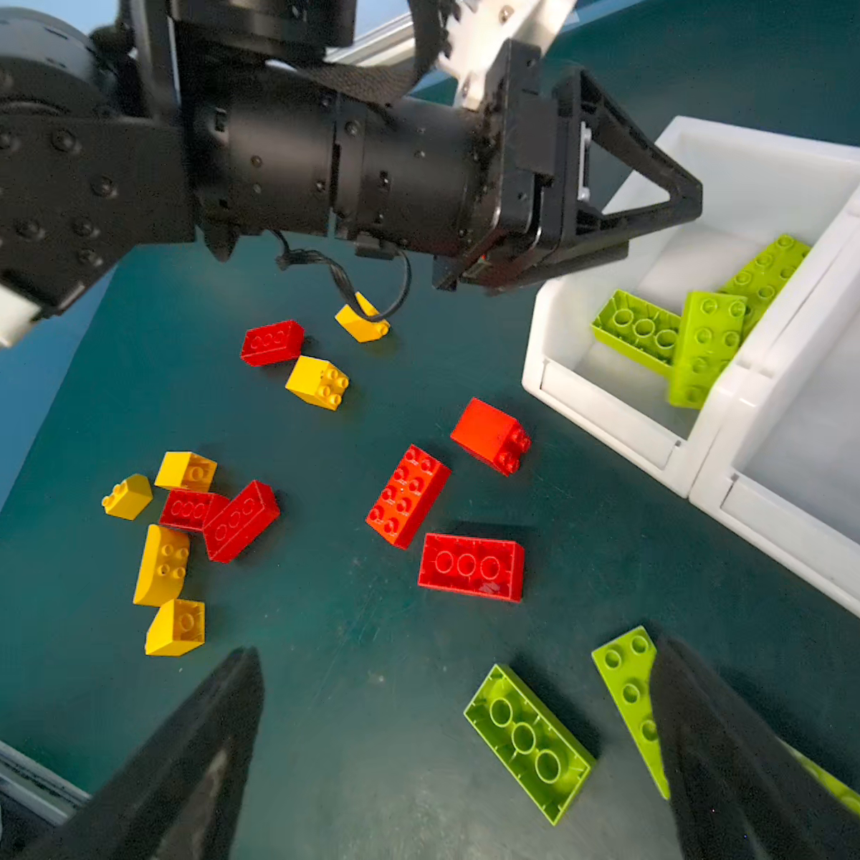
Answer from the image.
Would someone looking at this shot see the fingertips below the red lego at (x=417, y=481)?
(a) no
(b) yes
(b)

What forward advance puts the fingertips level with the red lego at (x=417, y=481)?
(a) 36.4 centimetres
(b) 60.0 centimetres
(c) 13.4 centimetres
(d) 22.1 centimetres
(d)

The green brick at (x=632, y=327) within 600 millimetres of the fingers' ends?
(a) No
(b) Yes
(b)

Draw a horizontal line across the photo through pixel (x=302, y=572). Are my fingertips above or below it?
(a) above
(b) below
(b)

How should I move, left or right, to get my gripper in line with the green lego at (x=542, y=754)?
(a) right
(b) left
(a)

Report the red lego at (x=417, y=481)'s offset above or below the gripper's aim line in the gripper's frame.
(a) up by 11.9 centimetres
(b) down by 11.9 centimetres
(b)

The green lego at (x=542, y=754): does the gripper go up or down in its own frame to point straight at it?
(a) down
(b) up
(a)

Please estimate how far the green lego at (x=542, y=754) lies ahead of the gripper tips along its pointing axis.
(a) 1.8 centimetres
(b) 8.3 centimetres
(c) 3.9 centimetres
(b)

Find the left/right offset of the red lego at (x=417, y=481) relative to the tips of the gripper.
left by 1.1 centimetres

